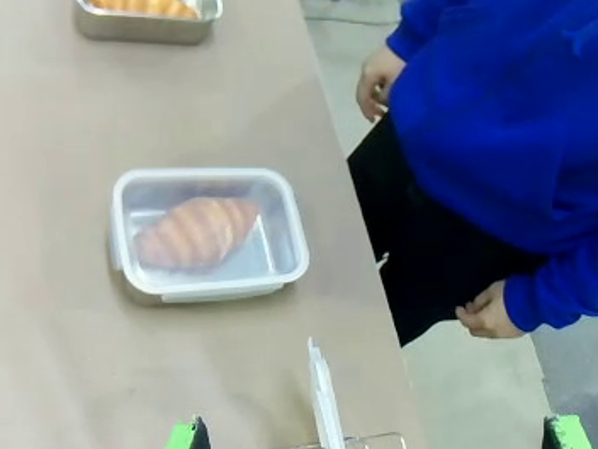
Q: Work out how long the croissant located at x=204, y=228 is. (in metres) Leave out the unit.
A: 0.113
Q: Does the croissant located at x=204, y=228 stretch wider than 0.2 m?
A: No.
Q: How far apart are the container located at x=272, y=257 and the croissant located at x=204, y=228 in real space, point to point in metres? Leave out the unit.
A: 0.088
